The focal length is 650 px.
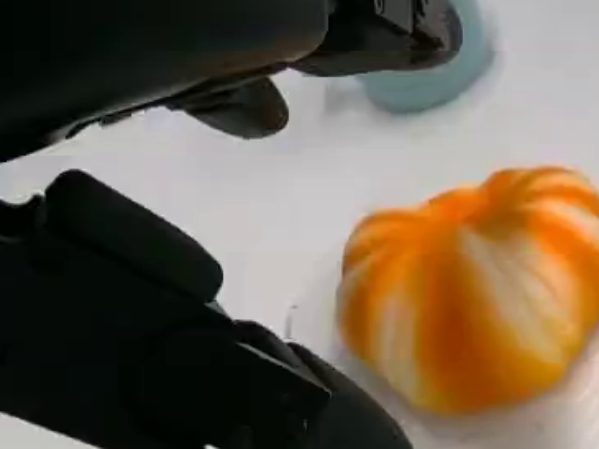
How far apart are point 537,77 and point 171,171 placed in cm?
23.8

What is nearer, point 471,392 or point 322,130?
point 471,392

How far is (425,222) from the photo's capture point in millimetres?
243

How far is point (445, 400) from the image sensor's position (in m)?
0.209

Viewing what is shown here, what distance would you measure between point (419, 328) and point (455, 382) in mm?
20

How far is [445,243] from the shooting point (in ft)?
0.707

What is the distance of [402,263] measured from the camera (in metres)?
0.220

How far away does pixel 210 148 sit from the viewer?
1.422ft

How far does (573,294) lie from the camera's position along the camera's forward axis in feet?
0.673

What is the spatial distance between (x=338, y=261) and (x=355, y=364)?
0.197 feet

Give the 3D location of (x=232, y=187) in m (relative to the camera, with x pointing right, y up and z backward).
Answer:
(-0.040, 0.022, -0.391)

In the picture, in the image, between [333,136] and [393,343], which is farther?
[333,136]

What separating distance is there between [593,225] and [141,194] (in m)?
0.299

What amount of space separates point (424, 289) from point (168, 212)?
233mm

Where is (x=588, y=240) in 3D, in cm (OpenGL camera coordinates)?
(9.7, -0.5, -21.2)

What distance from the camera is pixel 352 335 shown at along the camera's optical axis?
0.234m

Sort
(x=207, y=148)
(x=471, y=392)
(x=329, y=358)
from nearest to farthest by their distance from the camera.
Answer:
(x=471, y=392)
(x=329, y=358)
(x=207, y=148)

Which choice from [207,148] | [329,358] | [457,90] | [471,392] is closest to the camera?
[471,392]

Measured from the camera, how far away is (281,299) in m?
0.309

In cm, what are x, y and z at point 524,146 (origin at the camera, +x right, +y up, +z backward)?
(10.7, 3.7, -30.1)

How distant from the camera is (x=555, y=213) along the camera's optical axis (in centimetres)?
21.6

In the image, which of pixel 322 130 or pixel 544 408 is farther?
pixel 322 130

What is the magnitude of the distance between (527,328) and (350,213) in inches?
5.54
